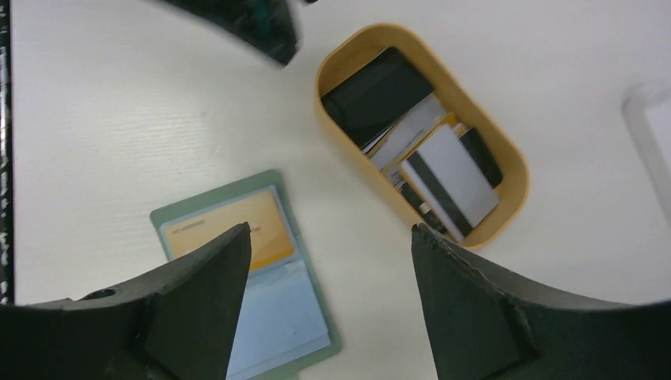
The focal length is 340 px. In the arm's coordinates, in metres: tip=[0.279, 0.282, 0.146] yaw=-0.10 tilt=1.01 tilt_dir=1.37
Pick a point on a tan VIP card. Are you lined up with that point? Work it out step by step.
Tan VIP card: pixel (255, 210)
Going straight down, the gripper lands at: (306, 230)
Offset right in the image: about -0.042 m
Offset up in the image: about 0.016 m
Image right, in the arm's axes = (cos(yaw), sin(yaw)) = (cos(-0.10), sin(-0.10)) = (0.995, -0.100)
Image up, in the arm's axes = (-sin(yaw), cos(yaw)) = (0.100, 0.995)
Move = offset right * image right + offset up * image up = -0.042 * (0.995, -0.100) + 0.016 * (0.100, 0.995) = (-0.040, 0.020) m
Goal = tip + move = (0.279, 0.282) + (-0.040, 0.020) = (0.239, 0.302) m
Distance to move = sqrt((-0.040)^2 + 0.020^2) = 0.045 m
Lined up (within 0.02 m)? 0.045 >= 0.02, so no
